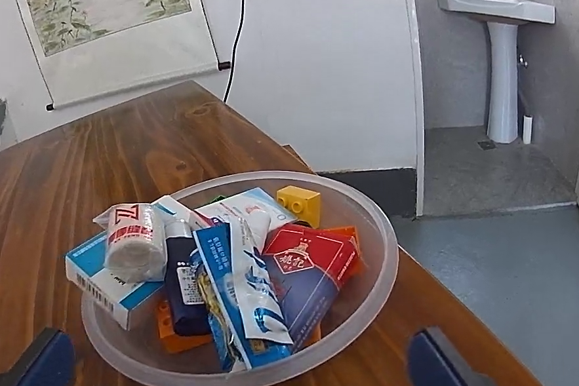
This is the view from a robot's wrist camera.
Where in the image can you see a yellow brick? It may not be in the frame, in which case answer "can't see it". (301, 204)
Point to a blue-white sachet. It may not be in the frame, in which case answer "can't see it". (248, 299)
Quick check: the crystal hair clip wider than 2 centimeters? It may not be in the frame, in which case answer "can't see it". can't see it
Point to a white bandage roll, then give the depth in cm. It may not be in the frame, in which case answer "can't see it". (134, 244), 24.3 centimeters
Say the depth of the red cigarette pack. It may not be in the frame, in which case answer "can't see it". approx. 24.2 centimeters
